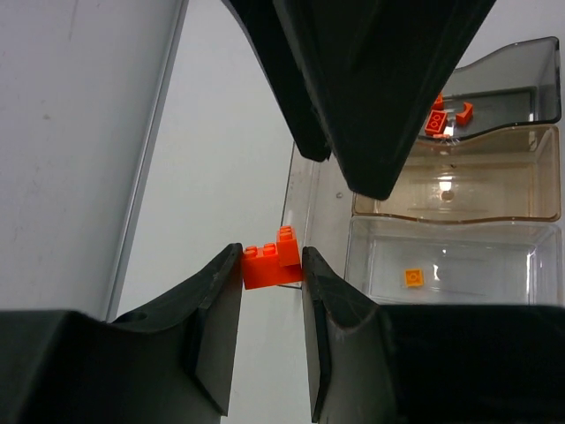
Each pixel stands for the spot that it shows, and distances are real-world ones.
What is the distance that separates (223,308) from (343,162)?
0.178ft

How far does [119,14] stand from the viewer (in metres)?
0.587

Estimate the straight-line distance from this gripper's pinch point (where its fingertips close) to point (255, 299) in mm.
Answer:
285

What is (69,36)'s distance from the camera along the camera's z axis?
51.4 cm

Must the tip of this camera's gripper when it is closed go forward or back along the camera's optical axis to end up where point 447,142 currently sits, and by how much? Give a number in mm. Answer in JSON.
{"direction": "forward", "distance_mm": 176}

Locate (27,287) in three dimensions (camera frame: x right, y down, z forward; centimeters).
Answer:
(-34.7, 9.6, 46.0)

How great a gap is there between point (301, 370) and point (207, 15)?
0.599 meters

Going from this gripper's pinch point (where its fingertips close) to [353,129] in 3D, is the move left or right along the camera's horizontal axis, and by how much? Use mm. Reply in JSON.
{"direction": "right", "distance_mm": 24}

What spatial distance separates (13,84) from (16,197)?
0.150 m

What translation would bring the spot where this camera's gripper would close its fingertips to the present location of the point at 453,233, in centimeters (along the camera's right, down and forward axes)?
(16.6, 0.0, 17.6)

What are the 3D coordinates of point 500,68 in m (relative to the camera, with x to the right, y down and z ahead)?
(0.206, -0.141, 0.326)

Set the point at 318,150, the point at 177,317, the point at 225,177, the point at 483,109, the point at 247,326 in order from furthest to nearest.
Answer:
the point at 225,177
the point at 247,326
the point at 483,109
the point at 318,150
the point at 177,317

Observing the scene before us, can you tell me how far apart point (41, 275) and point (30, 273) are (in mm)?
14

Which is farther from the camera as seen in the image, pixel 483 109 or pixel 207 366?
pixel 483 109

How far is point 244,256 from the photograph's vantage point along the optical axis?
14.0 centimetres

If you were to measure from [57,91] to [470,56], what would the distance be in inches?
21.74

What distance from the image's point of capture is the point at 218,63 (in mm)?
563

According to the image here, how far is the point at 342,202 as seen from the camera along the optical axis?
1.319ft

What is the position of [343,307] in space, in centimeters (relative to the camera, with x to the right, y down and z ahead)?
(1.4, 2.2, 8.2)

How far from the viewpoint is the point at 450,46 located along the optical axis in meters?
0.082

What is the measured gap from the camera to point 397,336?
3.3cm

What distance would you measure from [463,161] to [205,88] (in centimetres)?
40.7

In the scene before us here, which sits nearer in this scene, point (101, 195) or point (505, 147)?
point (505, 147)

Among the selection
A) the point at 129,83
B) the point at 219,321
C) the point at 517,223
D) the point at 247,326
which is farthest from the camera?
the point at 129,83

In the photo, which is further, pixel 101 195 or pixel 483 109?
pixel 101 195

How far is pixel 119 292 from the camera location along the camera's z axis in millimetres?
538

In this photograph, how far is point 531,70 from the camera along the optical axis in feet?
1.053
